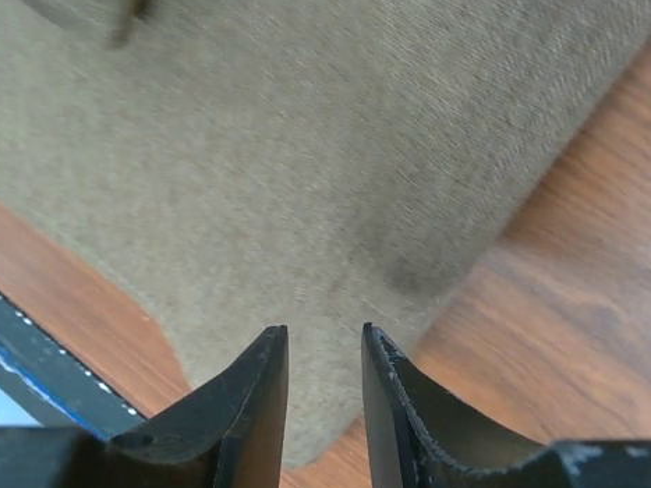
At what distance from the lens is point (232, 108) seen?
7.72 inches

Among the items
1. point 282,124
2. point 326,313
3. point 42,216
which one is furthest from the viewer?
point 42,216

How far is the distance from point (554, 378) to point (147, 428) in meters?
0.15

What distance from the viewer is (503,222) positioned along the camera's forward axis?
162 mm

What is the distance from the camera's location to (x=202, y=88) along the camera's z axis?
0.20 m

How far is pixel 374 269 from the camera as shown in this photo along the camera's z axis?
0.20 meters

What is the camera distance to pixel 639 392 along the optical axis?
0.565 ft

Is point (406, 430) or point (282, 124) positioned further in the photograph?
point (282, 124)

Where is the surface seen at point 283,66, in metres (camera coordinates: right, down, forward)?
(-0.013, -0.057, 0.178)

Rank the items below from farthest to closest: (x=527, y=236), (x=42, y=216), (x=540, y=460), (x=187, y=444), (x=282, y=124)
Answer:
(x=42, y=216) → (x=282, y=124) → (x=527, y=236) → (x=187, y=444) → (x=540, y=460)

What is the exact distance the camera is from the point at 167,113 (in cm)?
21.2

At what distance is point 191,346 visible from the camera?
0.916 ft

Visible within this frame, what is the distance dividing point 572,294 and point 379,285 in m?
0.06

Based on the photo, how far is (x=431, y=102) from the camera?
0.16m

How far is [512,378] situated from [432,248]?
0.191 feet

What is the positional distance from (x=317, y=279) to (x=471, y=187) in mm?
75

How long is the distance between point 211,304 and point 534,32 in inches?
6.99

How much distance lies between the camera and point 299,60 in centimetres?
17.5

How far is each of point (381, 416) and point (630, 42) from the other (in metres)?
0.10

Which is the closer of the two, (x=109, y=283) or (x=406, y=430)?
(x=406, y=430)

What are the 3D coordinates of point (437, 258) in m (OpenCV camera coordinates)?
(0.036, 0.005, 0.178)

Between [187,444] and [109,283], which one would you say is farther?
[109,283]

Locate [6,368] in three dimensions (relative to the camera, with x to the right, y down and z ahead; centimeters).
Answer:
(-23.6, 9.2, 39.8)
